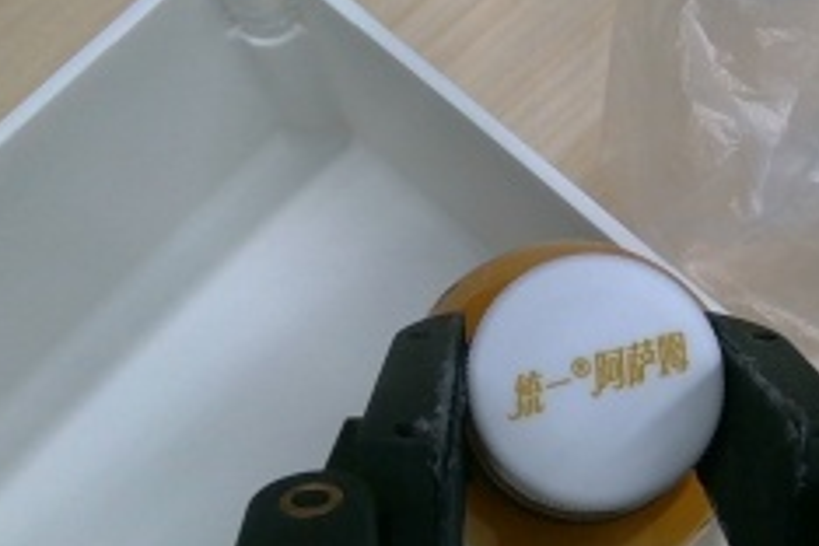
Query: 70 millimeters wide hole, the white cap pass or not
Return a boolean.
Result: true
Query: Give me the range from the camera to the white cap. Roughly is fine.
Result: approx. 92 millimeters
